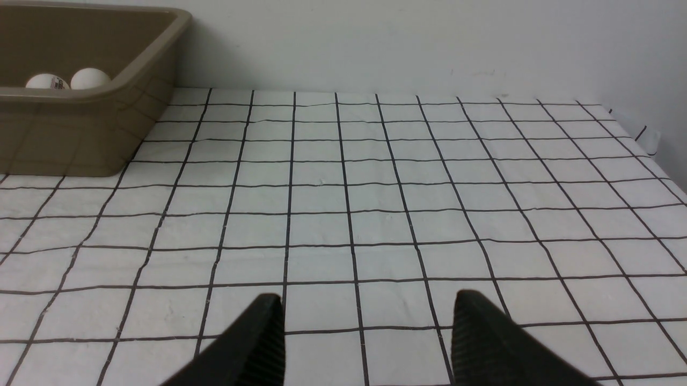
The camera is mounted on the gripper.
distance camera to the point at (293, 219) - 38.2 cm.
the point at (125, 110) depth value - 40.2 cm.
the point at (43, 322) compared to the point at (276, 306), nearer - The point at (276, 306).
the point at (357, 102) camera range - 56.0 cm.
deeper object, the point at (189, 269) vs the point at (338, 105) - The point at (338, 105).
